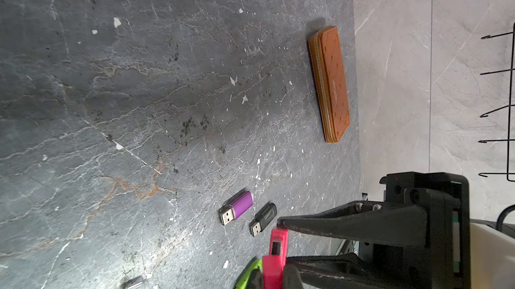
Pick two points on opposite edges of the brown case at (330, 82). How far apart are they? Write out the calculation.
Physical span: about 19.1 cm
Opposite edges: (322, 30), (339, 140)
Apparent span = sqrt((339 - 322)^2 + (140 - 30)^2) = 111 px
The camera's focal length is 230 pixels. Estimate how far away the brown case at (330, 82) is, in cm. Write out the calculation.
Distance from the camera = focal length * physical span / apparent span = 230 * 19.1 / 111 = 39.6 cm
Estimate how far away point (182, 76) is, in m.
0.197
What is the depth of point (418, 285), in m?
0.121
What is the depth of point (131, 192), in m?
0.165
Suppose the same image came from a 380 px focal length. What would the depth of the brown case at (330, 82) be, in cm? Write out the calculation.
Distance from the camera = focal length * physical span / apparent span = 380 * 19.1 / 111 = 65.4 cm
